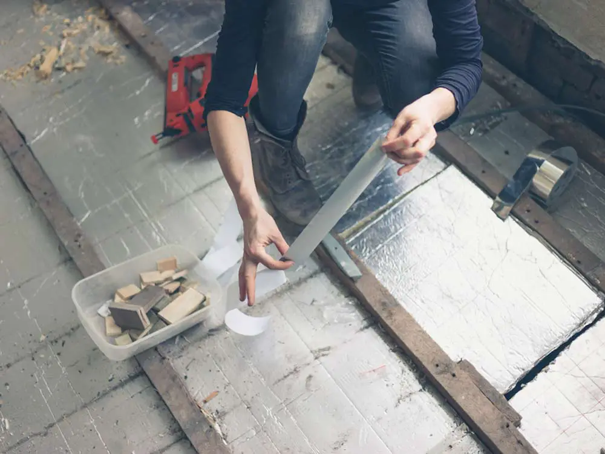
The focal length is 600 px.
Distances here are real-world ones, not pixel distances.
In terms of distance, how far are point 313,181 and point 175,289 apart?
0.55m

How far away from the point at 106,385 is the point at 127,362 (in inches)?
3.1

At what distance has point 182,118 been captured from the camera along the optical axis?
76.0 inches

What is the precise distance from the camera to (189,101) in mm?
2031

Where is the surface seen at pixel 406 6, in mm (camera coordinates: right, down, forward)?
(260, -547, 1504)

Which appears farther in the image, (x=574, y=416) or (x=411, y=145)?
(x=574, y=416)

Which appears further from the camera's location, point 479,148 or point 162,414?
point 479,148

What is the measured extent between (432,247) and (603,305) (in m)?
0.48

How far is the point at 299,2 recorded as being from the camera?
1.40 meters

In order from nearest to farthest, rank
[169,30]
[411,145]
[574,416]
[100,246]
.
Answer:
[411,145], [574,416], [100,246], [169,30]

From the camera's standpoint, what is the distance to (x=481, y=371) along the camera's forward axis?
61.6 inches

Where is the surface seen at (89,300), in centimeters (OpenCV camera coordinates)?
(-57, 20, 162)

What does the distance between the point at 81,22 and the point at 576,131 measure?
5.96 ft

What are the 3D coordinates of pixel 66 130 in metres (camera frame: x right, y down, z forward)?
(-0.79, -0.33, 2.04)

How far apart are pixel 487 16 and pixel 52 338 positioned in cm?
171

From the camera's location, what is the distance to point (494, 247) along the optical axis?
68.8 inches

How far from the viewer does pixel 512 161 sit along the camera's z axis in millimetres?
1918

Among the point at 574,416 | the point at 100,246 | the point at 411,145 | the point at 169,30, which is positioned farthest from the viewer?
the point at 169,30

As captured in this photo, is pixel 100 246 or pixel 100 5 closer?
pixel 100 246

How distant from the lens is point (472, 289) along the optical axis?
1.69m

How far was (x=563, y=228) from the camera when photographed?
5.70ft

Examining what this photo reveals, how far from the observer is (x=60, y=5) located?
2.37 m

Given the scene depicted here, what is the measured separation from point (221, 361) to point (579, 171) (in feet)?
4.04
